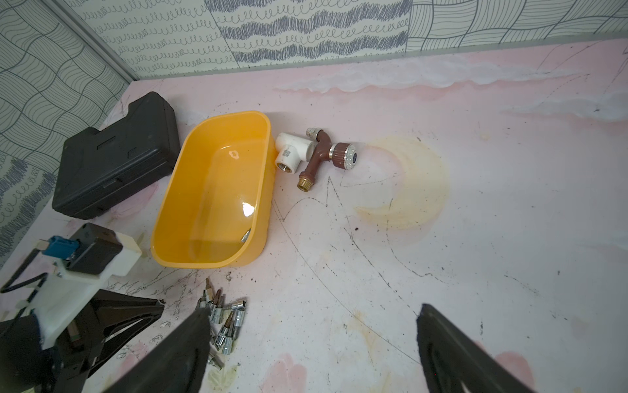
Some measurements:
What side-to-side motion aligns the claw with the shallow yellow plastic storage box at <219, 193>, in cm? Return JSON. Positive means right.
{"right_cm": -17.0}
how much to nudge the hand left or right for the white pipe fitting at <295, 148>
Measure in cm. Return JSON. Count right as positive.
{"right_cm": -2.8}
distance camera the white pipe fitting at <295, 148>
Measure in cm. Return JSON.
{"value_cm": 36.4}
